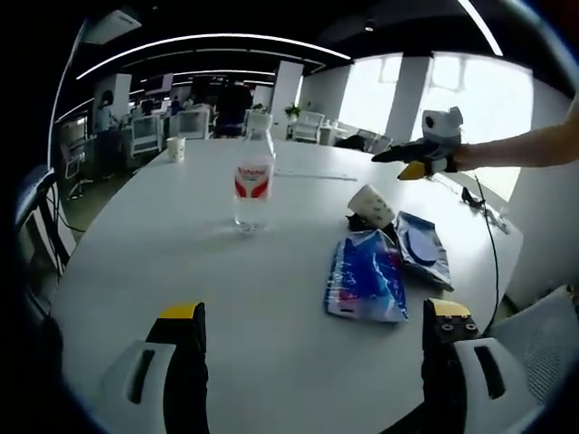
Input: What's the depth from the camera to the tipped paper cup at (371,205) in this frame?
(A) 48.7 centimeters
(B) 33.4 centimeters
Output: B
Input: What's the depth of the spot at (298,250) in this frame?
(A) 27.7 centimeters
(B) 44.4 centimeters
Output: A
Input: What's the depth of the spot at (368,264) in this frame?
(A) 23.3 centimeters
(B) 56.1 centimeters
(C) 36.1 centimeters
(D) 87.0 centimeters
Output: A
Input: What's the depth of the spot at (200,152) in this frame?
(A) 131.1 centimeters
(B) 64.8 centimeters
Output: B
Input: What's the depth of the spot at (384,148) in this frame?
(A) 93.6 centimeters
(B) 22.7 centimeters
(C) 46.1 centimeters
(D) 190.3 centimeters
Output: D
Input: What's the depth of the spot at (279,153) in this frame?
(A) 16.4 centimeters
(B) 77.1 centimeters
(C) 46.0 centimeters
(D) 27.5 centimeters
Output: B
